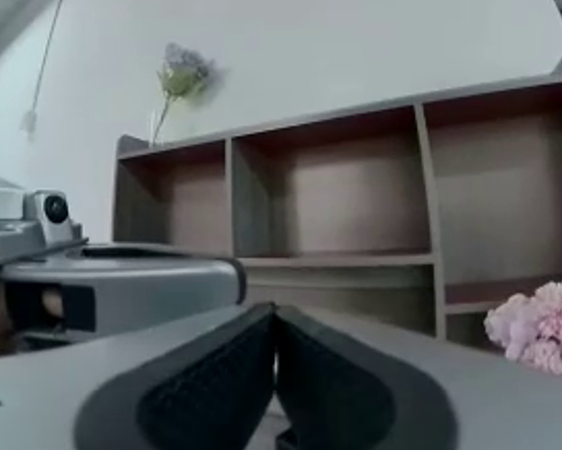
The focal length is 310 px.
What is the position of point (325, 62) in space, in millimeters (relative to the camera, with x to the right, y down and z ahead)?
(95, -342, 596)

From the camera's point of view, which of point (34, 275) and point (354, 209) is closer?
point (34, 275)

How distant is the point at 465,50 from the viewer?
18.43 inches

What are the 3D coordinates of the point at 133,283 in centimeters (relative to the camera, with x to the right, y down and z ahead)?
(-6.0, 2.6, 12.3)

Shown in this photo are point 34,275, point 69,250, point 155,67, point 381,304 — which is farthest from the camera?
point 155,67

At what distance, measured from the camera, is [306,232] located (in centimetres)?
59.8

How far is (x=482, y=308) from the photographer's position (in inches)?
13.91

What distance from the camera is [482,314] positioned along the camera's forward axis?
18.30 inches

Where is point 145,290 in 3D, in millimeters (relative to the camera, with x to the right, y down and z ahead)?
(-55, 28, 125)

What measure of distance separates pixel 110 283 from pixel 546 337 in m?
0.353

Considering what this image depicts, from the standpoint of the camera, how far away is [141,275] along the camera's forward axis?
124mm

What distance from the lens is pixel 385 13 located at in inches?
20.99

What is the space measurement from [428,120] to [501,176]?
0.156m

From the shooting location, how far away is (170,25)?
0.815 meters

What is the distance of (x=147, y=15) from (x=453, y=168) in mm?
1060

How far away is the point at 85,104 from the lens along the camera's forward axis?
1.004 meters

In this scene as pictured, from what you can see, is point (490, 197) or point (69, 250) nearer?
point (69, 250)

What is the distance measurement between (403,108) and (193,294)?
392 mm

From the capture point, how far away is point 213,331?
0.096 meters

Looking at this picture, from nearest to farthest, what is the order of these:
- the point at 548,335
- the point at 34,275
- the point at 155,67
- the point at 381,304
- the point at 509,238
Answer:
the point at 34,275, the point at 548,335, the point at 509,238, the point at 381,304, the point at 155,67

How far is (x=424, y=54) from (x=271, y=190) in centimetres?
40.9

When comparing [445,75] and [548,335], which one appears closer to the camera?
[548,335]

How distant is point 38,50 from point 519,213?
86.08 inches
